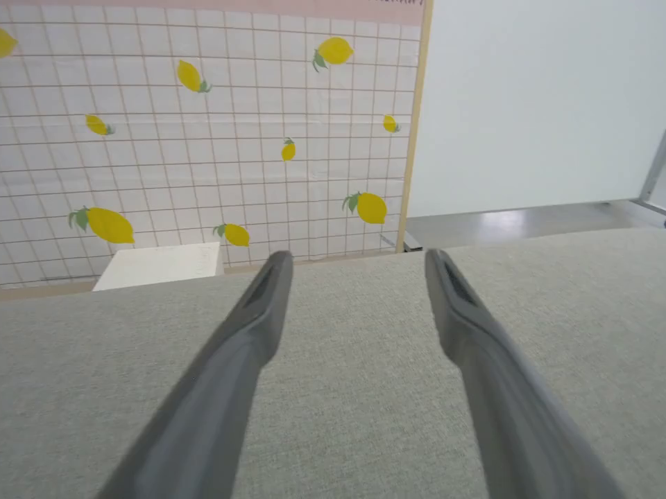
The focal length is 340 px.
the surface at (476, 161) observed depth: 1095 mm
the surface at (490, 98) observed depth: 998 mm
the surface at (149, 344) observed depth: 242 mm
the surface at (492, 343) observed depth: 82 mm
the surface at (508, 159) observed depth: 1124 mm
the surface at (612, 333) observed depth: 250 mm
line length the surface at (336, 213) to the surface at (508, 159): 682 mm
